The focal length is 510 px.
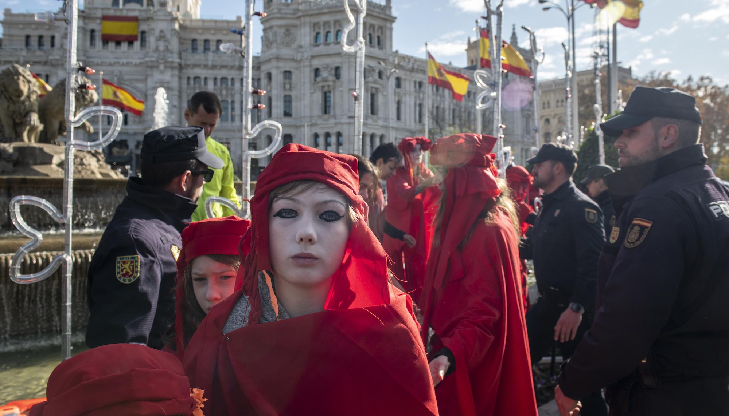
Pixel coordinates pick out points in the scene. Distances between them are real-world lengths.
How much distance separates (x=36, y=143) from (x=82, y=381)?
11688 millimetres

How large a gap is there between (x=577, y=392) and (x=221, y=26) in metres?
63.3

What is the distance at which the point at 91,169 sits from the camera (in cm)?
1149

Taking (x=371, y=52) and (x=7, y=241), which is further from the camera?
(x=371, y=52)

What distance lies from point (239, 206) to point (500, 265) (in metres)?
2.58

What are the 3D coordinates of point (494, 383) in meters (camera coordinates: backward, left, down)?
(-2.83, -0.73, 0.98)

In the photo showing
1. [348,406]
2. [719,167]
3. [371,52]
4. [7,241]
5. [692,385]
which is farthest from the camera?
[371,52]

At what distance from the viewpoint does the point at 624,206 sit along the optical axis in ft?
9.91

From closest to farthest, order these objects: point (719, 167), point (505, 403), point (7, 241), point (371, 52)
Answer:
point (505, 403) < point (7, 241) < point (719, 167) < point (371, 52)

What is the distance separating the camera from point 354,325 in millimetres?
1640

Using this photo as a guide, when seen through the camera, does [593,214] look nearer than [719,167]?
Yes

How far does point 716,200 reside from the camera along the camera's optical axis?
2.54 metres

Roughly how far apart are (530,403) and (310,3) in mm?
57111

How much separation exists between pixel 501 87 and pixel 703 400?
7.52m

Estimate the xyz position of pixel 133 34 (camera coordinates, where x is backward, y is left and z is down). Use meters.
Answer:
(-34.16, 15.59, -11.75)

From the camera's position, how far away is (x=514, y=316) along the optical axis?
2951 mm

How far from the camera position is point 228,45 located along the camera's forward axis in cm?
529

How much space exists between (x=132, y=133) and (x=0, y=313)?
175 feet

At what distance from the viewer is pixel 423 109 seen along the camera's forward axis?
203ft

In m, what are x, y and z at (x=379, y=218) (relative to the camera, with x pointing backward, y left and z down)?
(-6.11, -0.18, 0.13)

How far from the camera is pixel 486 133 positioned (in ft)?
178

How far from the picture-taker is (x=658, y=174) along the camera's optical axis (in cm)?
279

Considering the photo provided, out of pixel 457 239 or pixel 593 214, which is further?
pixel 593 214
